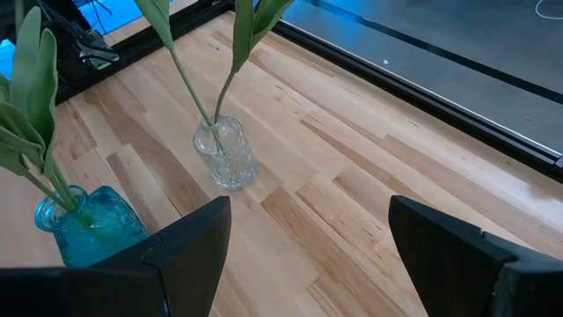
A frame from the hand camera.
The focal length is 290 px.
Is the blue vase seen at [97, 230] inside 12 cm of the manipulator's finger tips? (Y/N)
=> N
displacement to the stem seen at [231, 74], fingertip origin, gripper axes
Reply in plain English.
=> 6.3 cm left, 3.6 cm up and 18.6 cm forward, gripper frame.
